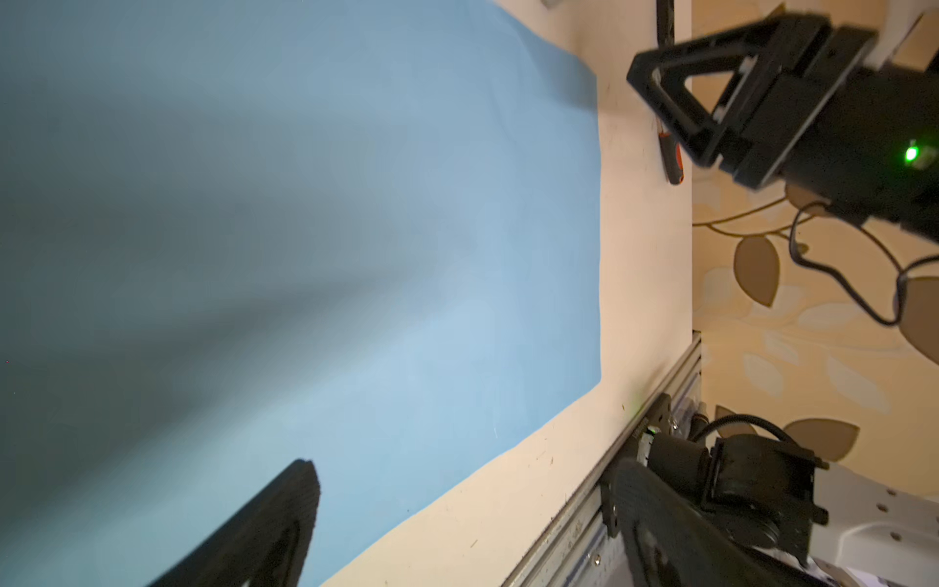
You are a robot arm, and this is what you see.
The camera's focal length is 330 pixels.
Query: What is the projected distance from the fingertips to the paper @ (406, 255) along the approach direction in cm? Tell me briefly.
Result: Something like 9.6 centimeters.
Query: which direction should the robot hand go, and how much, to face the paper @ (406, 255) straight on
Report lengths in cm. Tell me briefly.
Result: 3.0 centimeters to the left and 2.9 centimeters up.
